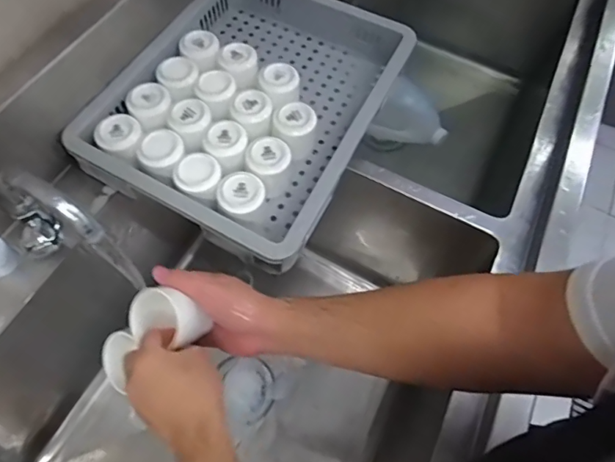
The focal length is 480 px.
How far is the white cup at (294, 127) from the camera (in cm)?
70.6
